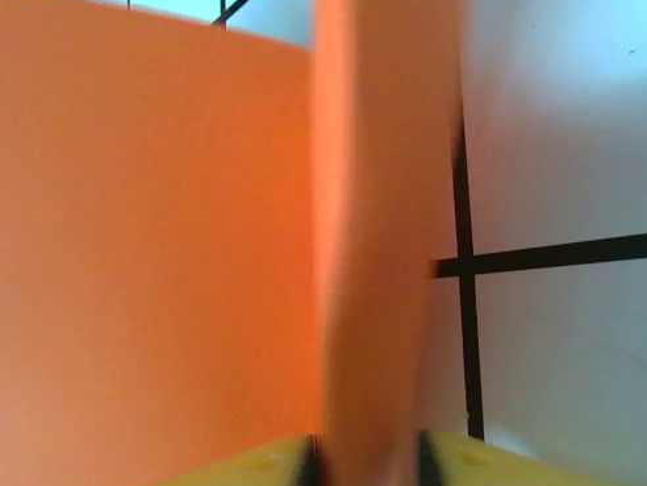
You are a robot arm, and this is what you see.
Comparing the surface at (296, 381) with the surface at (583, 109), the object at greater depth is the surface at (296, 381).
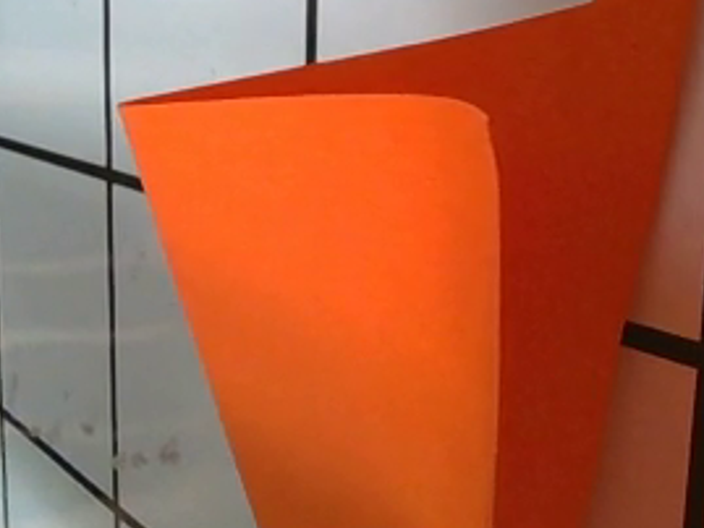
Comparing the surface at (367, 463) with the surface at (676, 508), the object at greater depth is the surface at (676, 508).
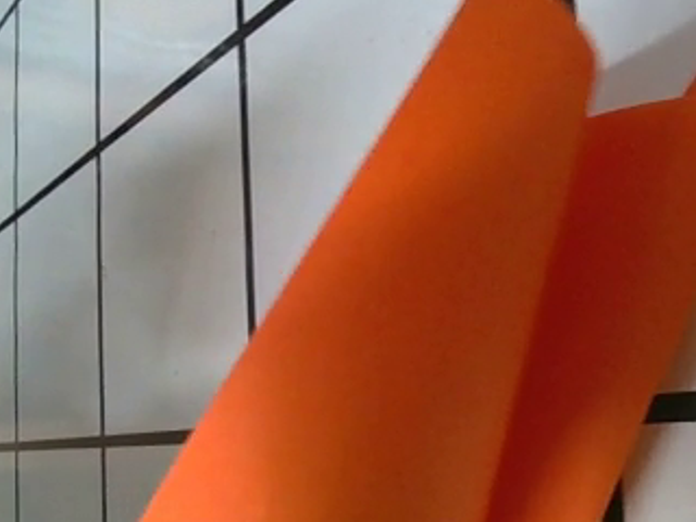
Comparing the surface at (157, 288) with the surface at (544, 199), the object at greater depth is the surface at (157, 288).
